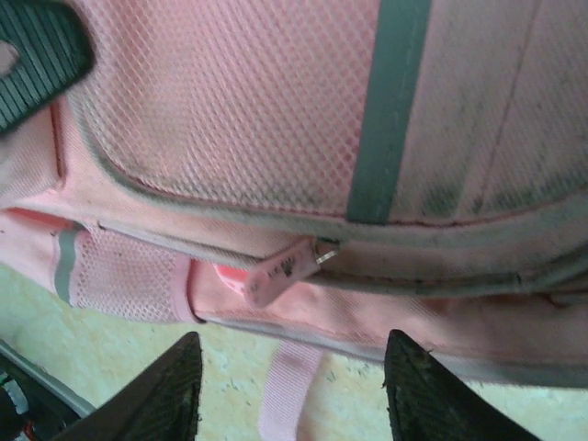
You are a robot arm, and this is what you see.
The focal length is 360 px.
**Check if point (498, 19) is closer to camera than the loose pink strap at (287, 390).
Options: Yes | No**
Yes

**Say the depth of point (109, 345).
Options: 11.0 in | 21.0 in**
11.0 in

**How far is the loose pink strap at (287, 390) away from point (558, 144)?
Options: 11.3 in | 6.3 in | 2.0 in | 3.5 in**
6.3 in

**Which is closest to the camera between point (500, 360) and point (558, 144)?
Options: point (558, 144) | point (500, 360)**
point (558, 144)

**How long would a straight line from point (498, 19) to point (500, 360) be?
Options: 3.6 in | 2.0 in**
3.6 in

